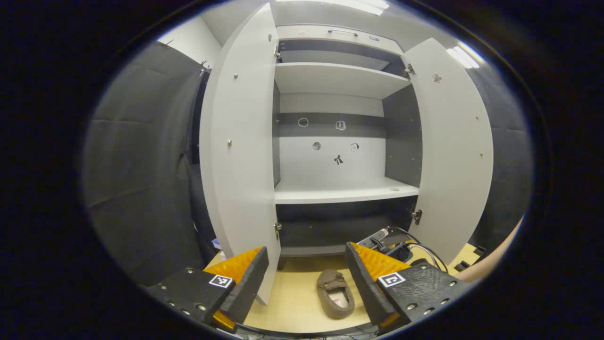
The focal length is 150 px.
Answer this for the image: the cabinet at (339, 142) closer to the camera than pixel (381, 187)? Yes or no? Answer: no
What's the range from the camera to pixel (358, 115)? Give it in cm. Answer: Depth: 60.0 cm.
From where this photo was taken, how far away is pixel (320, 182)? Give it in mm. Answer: That's 648 mm.
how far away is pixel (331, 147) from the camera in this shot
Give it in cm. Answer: About 62.3 cm.
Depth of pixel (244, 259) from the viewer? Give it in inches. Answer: Depth: 4.3 in.
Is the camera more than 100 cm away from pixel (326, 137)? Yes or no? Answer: no
